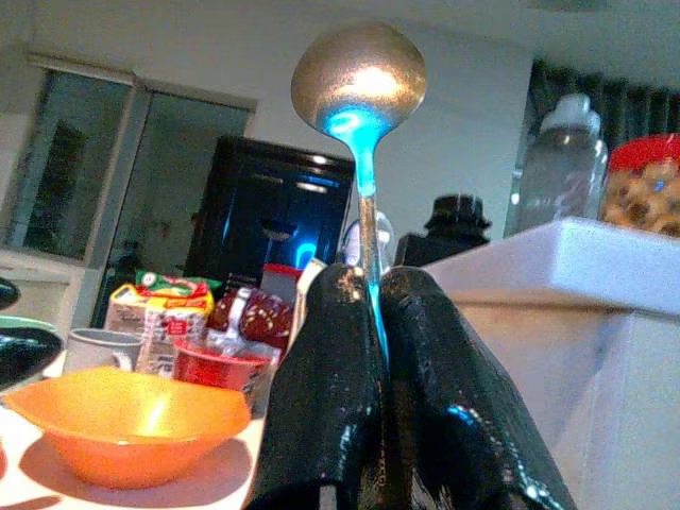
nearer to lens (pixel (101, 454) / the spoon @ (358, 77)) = spoon @ (358, 77)
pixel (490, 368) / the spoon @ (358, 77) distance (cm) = 9.5
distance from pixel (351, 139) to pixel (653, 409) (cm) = 19.8
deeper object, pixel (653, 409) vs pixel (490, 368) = pixel (653, 409)
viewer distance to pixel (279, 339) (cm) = 62.0
